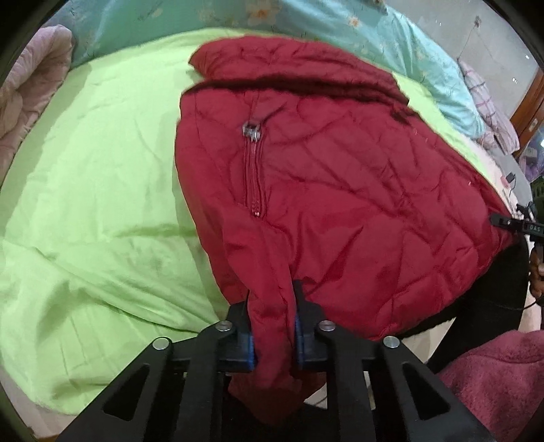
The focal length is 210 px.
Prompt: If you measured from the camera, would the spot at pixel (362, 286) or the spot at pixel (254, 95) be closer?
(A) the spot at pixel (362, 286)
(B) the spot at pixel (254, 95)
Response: (A)

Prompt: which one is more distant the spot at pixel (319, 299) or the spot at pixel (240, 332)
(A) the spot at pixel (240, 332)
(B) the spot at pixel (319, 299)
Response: (B)

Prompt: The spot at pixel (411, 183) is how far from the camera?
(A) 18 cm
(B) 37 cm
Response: (A)

